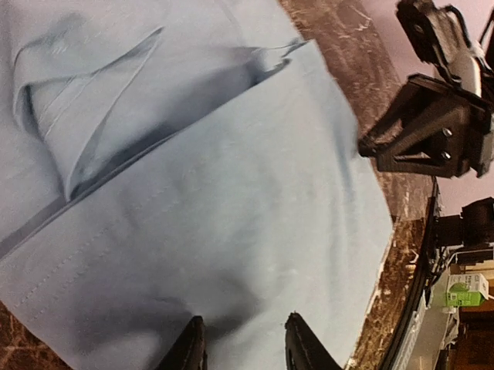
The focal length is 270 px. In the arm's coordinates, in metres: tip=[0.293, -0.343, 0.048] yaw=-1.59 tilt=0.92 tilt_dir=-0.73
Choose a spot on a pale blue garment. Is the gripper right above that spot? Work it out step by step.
Pale blue garment: at (249, 220)
Where the gripper would land: (219, 316)
Gap right in the image ≈ 0.017 m
Gap up in the image ≈ 0.043 m
Image right, in the arm's axes = (cos(yaw), sin(yaw)) = (cos(-1.59), sin(-1.59)) = (-0.019, -1.000)
Image up, in the arm's axes = (-sin(yaw), cos(yaw)) = (1.000, -0.019)
Move = gap right × image right + gap up × image up = 0.017 × (-0.019, -1.000) + 0.043 × (1.000, -0.019) = (0.043, -0.018) m
Target = tip + move = (0.293, -0.343) + (0.043, -0.018) = (0.336, -0.361) m
Length of the move = √(0.043² + (-0.018)²) = 0.047 m
Lined up (within 0.02 m)? 0.047 ≥ 0.02, so no
